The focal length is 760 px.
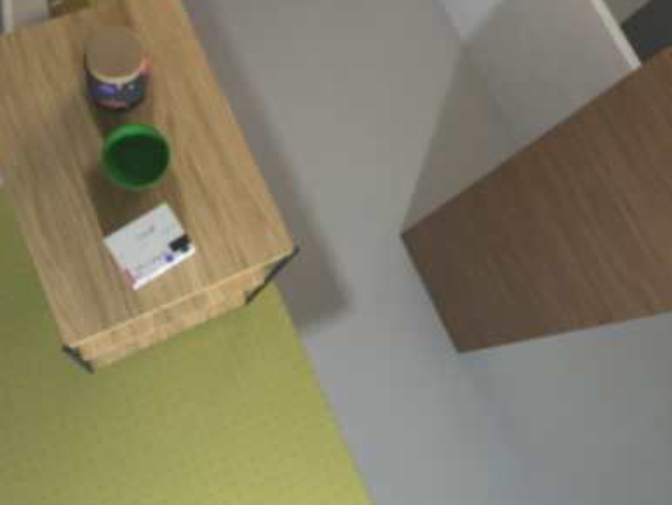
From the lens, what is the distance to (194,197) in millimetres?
997

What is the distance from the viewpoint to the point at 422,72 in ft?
8.433

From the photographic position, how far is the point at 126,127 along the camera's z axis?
3.154ft

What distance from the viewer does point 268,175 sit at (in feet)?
7.752

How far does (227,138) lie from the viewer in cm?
102.5

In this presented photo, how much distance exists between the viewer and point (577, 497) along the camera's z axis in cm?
239.4

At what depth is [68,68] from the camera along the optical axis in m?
0.989

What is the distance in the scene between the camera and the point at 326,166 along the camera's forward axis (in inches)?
95.11
